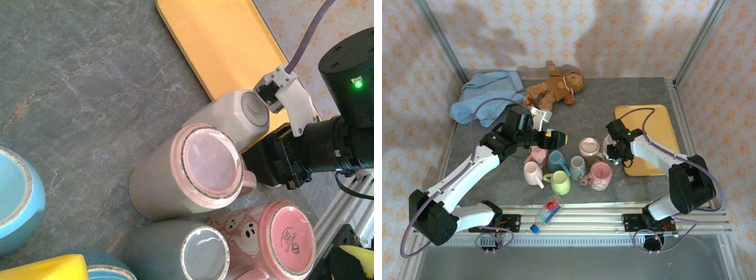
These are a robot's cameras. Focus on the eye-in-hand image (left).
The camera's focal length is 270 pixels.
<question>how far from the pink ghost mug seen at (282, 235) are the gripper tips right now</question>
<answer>It measures 0.204 m.</answer>
